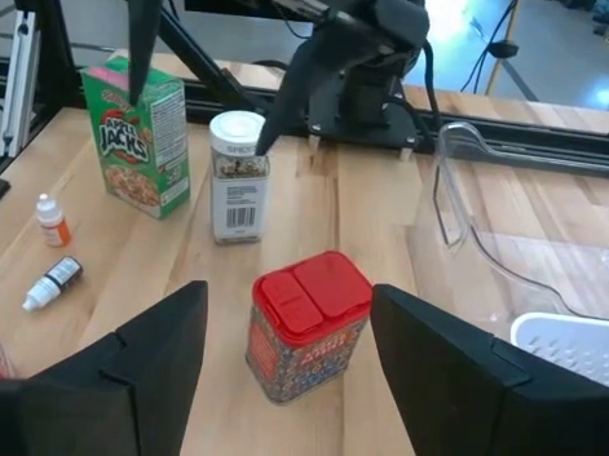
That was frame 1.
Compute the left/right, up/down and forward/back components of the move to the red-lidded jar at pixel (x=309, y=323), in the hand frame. 0.6 inches right / 2.8 inches down / 3.7 inches forward
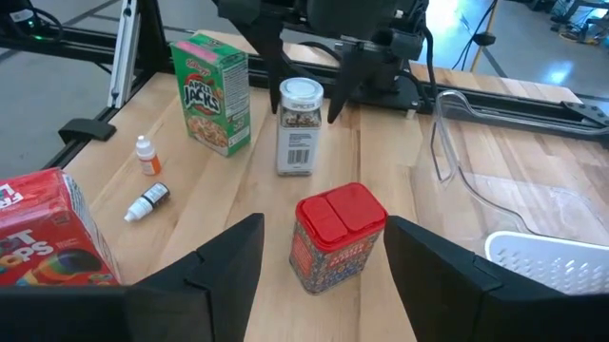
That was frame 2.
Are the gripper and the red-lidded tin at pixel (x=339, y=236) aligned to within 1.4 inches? no
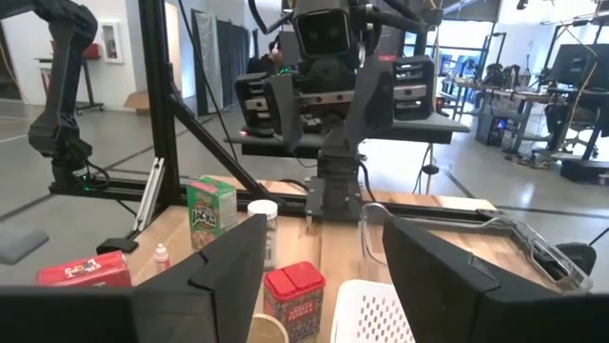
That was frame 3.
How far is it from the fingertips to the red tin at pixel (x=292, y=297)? 10.2 inches
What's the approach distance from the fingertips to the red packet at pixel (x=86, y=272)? 5.7 inches
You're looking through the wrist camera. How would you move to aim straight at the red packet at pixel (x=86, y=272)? 8.6 inches left / 5.4 inches down
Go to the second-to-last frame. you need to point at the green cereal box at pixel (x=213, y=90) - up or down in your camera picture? up
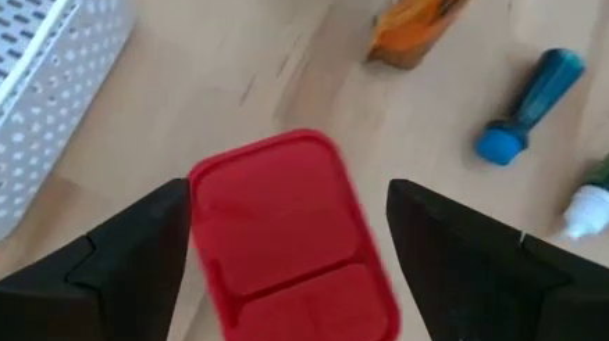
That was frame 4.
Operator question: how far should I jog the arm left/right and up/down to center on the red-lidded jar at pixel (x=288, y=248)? 0.0 inches left / 0.7 inches down
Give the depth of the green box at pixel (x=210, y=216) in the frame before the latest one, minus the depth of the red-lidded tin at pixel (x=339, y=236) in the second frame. 10.6 inches
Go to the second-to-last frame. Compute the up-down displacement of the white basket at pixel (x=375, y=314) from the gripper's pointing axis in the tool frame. 8.9 inches down
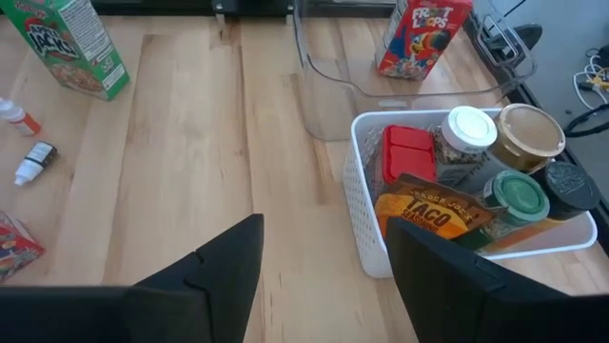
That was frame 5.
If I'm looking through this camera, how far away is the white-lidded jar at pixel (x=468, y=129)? 10.5 inches
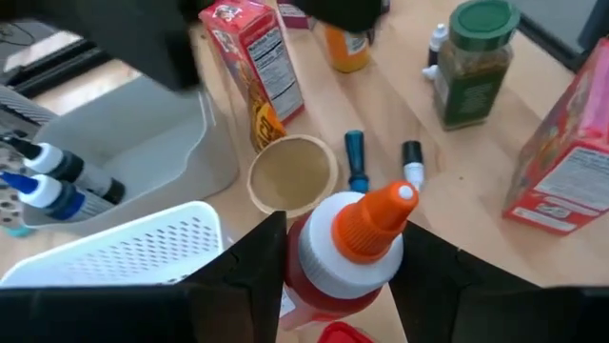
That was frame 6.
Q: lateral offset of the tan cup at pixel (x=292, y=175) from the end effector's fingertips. 0.8 inches left
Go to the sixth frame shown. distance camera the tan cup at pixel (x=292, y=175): 7.8 inches
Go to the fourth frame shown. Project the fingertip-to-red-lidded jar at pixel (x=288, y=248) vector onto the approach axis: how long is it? 0.2 inches
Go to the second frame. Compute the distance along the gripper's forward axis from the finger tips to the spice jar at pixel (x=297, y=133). 8.5 inches
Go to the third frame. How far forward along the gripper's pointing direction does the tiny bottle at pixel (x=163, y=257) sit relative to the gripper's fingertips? 11.4 inches
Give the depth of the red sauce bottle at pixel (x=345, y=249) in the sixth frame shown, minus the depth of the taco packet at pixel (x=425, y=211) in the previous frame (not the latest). -7.1 inches
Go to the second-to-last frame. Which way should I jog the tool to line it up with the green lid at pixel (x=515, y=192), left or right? right
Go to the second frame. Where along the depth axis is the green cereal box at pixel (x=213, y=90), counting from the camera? 12.6 inches
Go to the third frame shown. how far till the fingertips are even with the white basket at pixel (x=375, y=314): 7.2 inches
